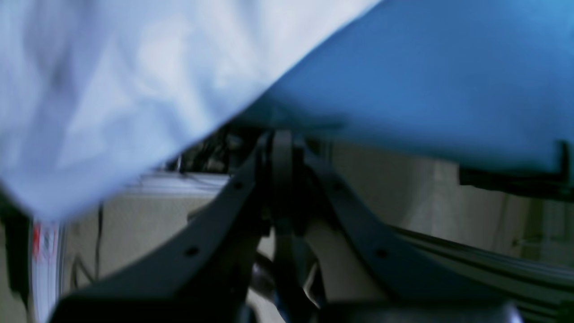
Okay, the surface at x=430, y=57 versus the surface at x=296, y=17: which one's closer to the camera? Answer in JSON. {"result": "surface at x=296, y=17"}
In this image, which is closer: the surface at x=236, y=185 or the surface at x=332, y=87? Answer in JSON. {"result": "surface at x=236, y=185"}
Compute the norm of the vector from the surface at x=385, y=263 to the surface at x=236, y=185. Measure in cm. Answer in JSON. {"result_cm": 5.3}
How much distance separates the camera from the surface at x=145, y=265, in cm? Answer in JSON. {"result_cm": 5.3}
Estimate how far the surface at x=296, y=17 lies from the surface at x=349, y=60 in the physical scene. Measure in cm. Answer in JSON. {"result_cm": 4.9}
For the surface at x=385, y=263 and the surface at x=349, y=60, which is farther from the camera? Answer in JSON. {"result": "surface at x=349, y=60"}
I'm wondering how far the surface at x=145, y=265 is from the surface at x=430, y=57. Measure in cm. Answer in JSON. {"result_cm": 24.2}
